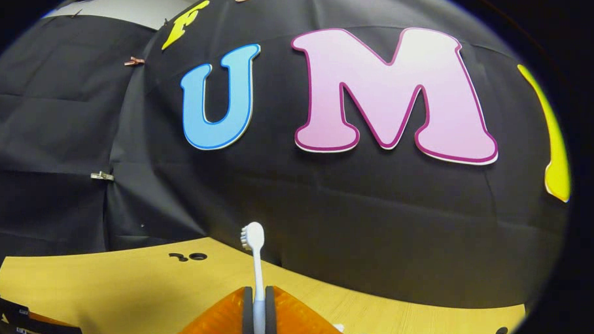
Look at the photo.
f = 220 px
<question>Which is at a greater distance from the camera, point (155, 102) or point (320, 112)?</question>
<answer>Point (155, 102), I'd say.</answer>
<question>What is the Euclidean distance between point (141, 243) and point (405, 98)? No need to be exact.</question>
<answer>It comes to 105 cm.</answer>
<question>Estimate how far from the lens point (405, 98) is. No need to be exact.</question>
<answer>Looks like 29 cm.</answer>
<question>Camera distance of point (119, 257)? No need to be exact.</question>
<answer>Maybe 38 cm.</answer>
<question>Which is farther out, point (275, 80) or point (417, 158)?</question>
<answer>Farther: point (275, 80)</answer>
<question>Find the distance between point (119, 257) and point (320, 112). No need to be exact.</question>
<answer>~66 cm</answer>
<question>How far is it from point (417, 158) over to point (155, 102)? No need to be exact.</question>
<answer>That's roughly 91 cm.</answer>
